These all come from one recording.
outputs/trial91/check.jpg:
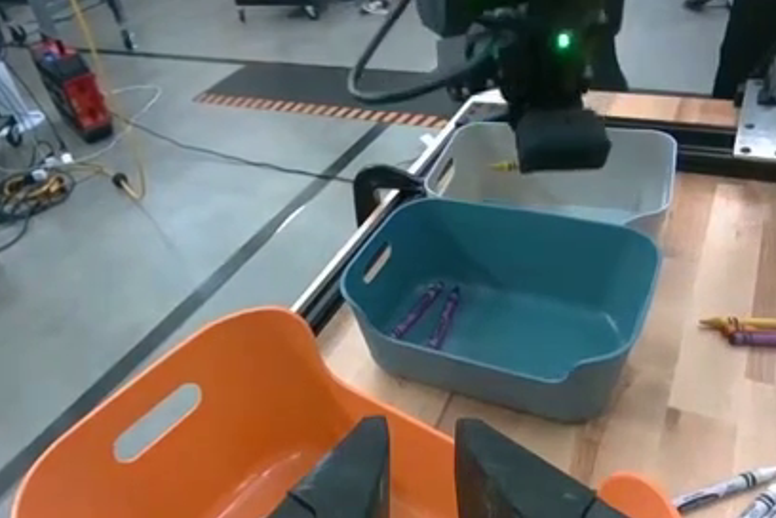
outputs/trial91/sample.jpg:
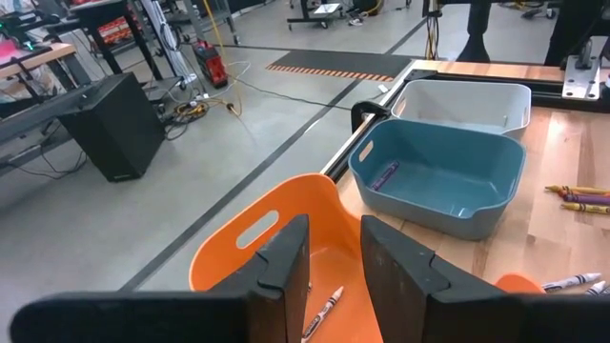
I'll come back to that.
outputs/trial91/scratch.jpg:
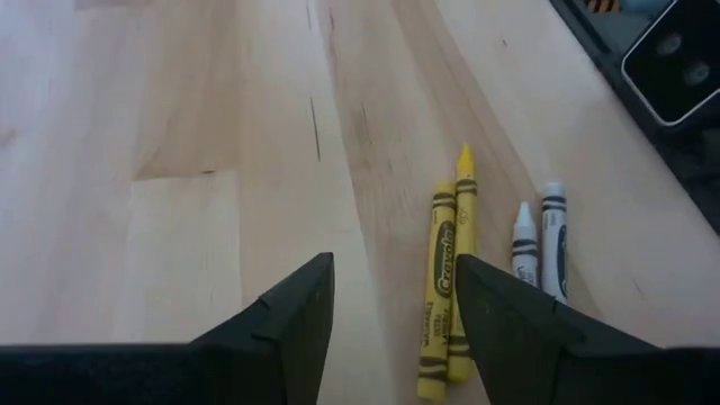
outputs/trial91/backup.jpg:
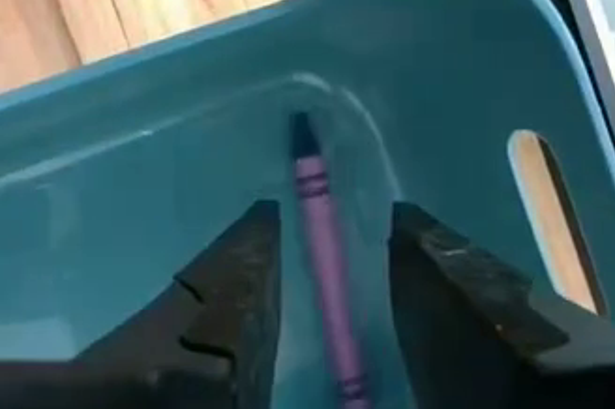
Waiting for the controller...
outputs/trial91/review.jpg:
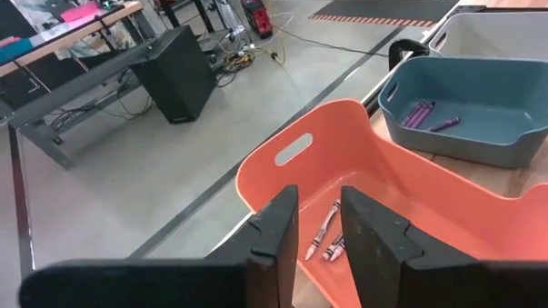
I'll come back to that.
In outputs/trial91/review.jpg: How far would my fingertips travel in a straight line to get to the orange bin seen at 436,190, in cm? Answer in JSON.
{"estimate_cm": 26.7}

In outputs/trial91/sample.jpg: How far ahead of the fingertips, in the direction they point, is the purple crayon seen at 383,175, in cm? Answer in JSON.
{"estimate_cm": 37.5}

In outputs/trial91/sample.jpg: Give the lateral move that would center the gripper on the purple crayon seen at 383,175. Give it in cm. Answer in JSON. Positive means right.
{"right_cm": 11.2}

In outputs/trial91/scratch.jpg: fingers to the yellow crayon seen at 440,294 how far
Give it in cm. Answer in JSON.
{"estimate_cm": 2.3}

